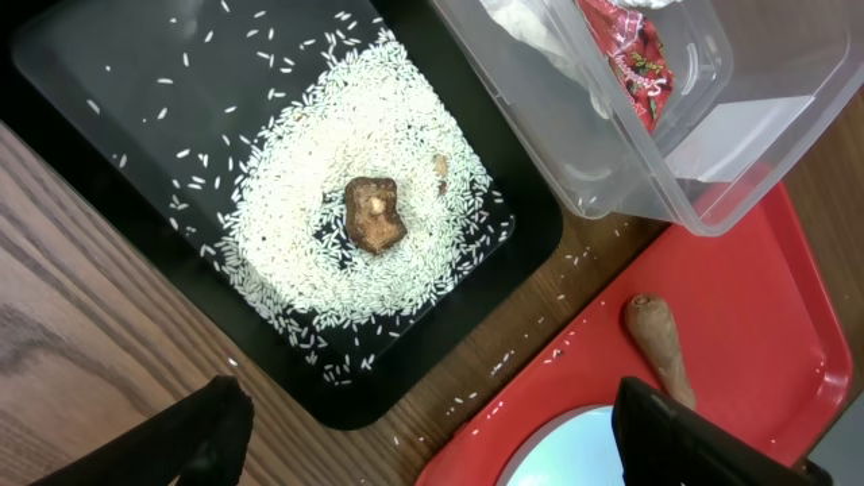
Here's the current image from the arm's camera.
If the brown stick at [650, 319] slid straight toward the gripper, which way would it move across this image, right or left?
Answer: Left
With y measured upward from the image's bottom edge, which of the brown stick at [650, 319] or the red wrapper at [623, 29] comes first when sorting by y ascending?
Answer: The brown stick
On a centred gripper, which side is a bumper pad against the red wrapper at [623, 29] least needed, left or right?
Answer: Left
